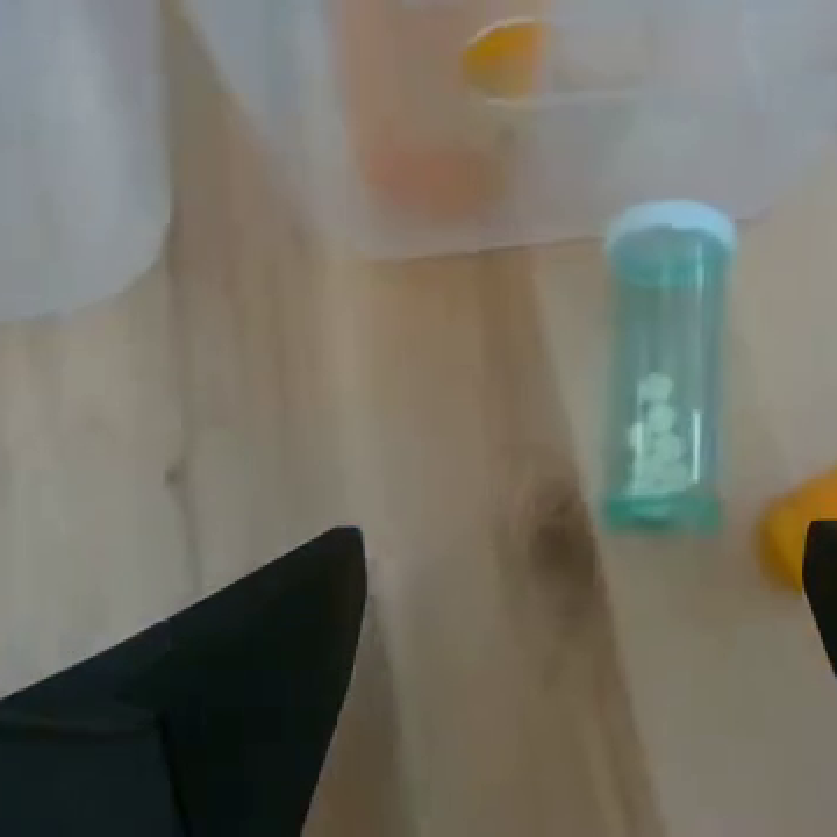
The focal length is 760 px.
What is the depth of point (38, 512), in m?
0.14
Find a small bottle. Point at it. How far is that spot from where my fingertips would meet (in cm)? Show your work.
Where the fingertips would meet: at (581, 557), depth ≈ 11.0 cm
Small bottle: at (673, 240), depth ≈ 16.1 cm
Forward = object depth - fingertip depth = 16.1 - 11.0 = 5.1 cm
Right of the fingertips ≈ 2.4 cm
Down from the fingertips ≈ -5.9 cm
Straight-line distance = √(forward² + right² + down²) = √(5.1² + 2.4² + (-5.9)²) = 8.2 cm
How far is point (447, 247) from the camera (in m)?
0.17
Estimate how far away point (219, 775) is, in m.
0.07
